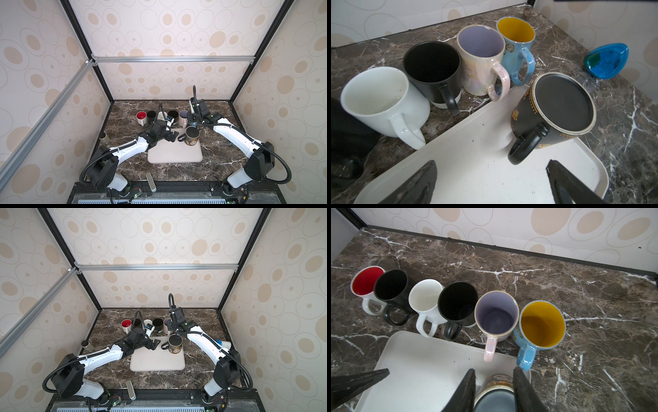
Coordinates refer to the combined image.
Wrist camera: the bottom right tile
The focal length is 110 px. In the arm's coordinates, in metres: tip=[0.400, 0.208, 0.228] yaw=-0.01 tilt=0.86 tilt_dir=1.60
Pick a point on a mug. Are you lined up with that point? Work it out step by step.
Mug: at (496, 386)
Spot straight below the gripper: (497, 364)
Error right in the picture ≈ -0.001 m
Error up in the picture ≈ -0.025 m
Picture right, in the arm's axes = (cos(yaw), sin(yaw)) = (cos(-0.01), sin(-0.01)) = (1.000, -0.010)
Picture up, in the arm's axes = (-sin(yaw), cos(yaw)) = (0.010, 1.000)
Move = error right × picture right + error up × picture up = -0.001 × (1.000, -0.010) + (-0.025) × (0.010, 1.000) = (-0.001, -0.025) m
Target = tip + move = (0.400, 0.208) + (-0.001, -0.025) = (0.399, 0.183) m
Length of the move = √((-0.001)² + (-0.025)²) = 0.025 m
Lined up (within 0.02 m)? 0.025 ≥ 0.02, so no
